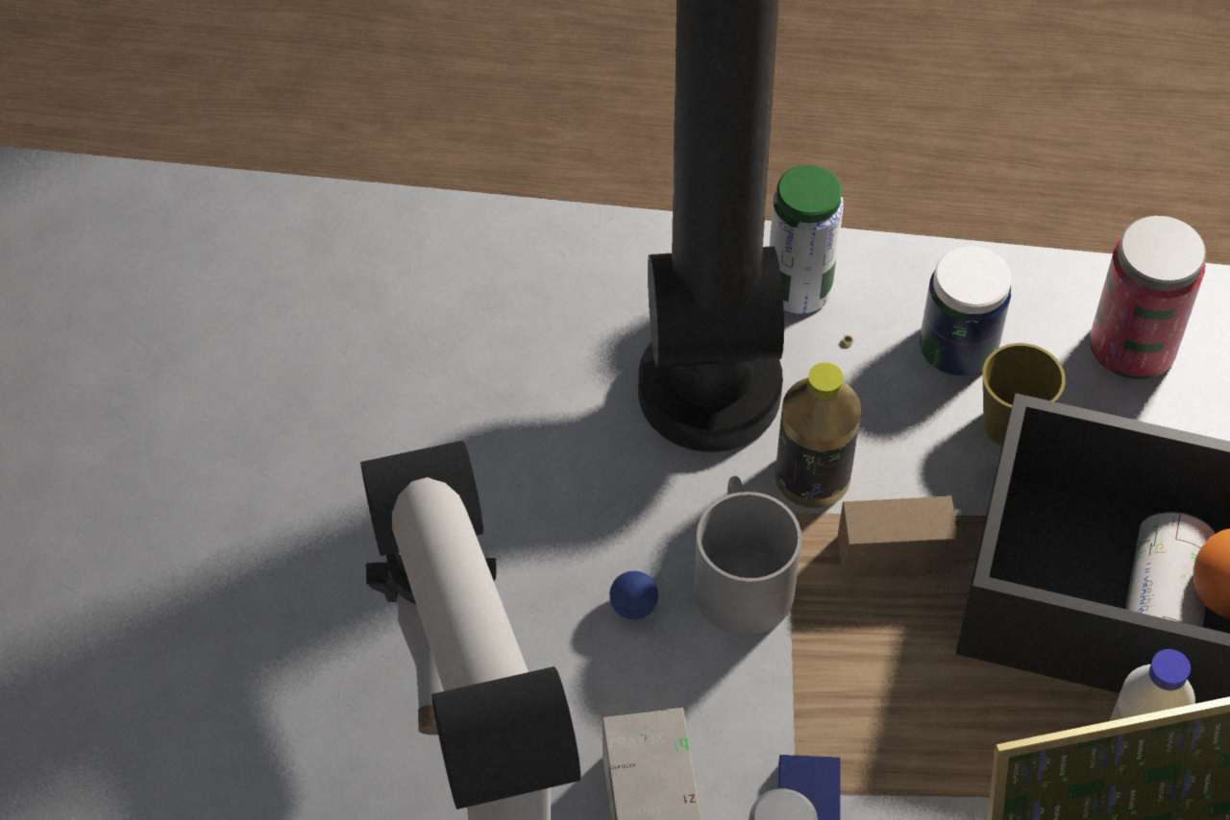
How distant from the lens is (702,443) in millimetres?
2159

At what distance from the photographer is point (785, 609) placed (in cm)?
206.3

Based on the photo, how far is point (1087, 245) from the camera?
3294 mm

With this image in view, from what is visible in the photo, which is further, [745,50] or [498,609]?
[745,50]

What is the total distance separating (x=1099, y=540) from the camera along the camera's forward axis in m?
2.119

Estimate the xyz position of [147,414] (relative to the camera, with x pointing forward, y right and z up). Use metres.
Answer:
(2.198, -0.434, -0.004)

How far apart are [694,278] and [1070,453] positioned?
37.7cm

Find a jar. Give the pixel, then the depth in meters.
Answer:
(965, 310), 2.137 meters

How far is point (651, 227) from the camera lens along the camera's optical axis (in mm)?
2322

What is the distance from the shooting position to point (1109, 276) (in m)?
2.148

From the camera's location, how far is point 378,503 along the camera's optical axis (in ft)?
5.608

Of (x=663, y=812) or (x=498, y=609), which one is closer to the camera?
(x=498, y=609)

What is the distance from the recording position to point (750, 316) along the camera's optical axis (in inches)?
80.70

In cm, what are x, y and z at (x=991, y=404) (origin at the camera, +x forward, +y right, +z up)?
(213.0, 33.8, 0.5)

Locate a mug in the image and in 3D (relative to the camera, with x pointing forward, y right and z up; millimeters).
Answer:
(746, 551), at (2111, 117, -126)

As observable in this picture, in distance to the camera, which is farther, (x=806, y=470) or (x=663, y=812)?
(x=806, y=470)

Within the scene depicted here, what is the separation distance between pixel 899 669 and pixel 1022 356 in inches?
12.56

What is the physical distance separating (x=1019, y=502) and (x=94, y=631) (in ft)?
2.723

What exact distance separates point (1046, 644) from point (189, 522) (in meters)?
0.765
